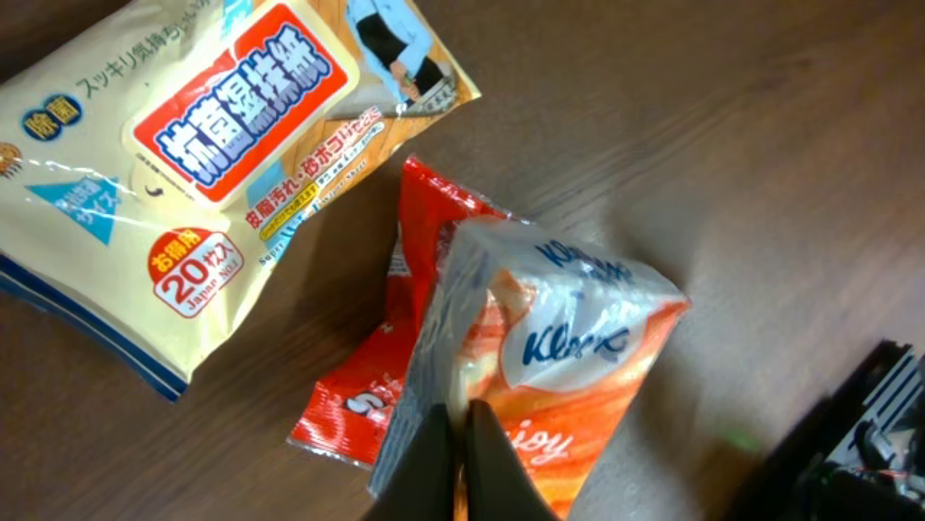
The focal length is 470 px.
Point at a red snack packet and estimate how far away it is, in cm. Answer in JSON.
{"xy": [341, 427], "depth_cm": 21.8}
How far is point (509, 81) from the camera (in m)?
0.295
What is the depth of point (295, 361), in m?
0.254
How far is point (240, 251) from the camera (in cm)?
21.6
